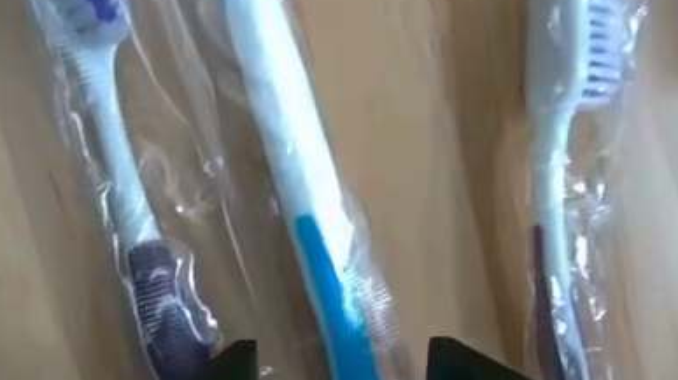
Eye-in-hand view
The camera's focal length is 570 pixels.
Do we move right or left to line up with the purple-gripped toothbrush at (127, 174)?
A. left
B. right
A

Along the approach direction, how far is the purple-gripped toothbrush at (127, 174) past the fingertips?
1.3cm.

